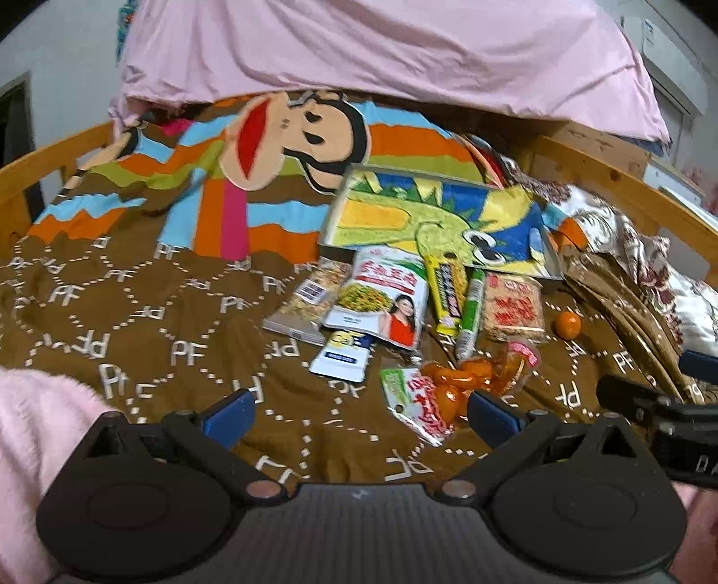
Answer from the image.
Tell me the distance from the viewpoint to the spot at <299, 80>. Measure in mm. Just the number.
639
At what distance from the camera does the spot at <152, 180> appear in mm? Just the number.
477
Looking at this photo, is the spot at <350, 144> farther from the camera than the spot at <277, 455>? Answer yes or no.
yes
How far is it from the spot at <299, 80> over to the spot at <152, 180> in mm? Just the number.
419
Depth of the spot at <480, 91> from the viewer in mm? Just the number.
645
Need depth of the spot at <145, 77> from the camera. Measure in mm. Just the number.
531
